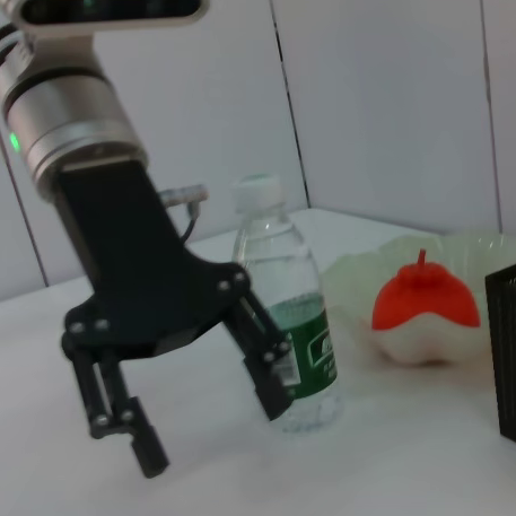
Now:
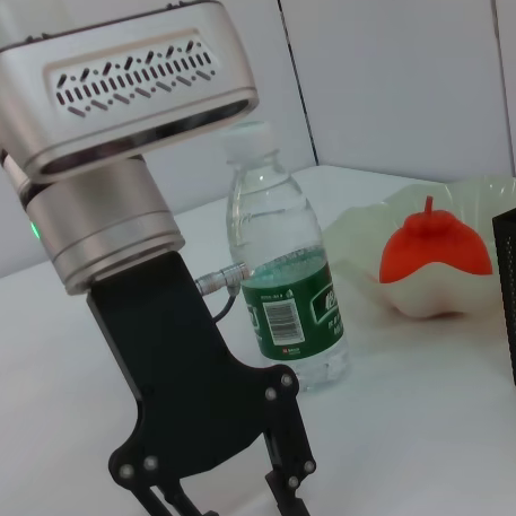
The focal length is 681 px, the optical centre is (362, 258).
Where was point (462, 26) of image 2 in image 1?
[458, 87]
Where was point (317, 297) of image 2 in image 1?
[314, 341]
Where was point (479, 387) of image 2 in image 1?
[466, 436]
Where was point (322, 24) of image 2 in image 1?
[323, 75]
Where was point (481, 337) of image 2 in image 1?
[468, 386]
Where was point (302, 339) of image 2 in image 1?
[298, 381]
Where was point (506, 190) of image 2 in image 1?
[494, 245]
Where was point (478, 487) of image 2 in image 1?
out of view
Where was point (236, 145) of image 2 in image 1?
[247, 195]
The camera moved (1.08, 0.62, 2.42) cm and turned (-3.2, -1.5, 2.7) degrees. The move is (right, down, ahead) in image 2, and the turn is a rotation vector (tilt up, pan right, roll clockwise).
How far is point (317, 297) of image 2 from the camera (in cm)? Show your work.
In image 1: (314, 341)
Lens distortion: small
Corrected for the turn = (314, 341) rotated by (3.2, 1.5, -2.7) degrees = (335, 304)
Shift in x = 335 - 317 = 18 px
Pixels from centre = 335 - 362 = -27 px
Depth = (focal length * move right - pixels from centre * move ahead) / shift = (681 * 1.08 - (-27) * 2.42) / 18 = (735.48 - (-65.34)) / 18 = 800.82 / 18 = 44.5 cm
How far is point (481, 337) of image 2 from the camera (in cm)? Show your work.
In image 1: (468, 386)
Lens distortion: small
Corrected for the turn = (468, 386) rotated by (3.2, 1.5, -2.7) degrees = (490, 342)
Shift in x = 490 - 481 = 9 px, too small to triangulate
Depth: about 48.1 cm
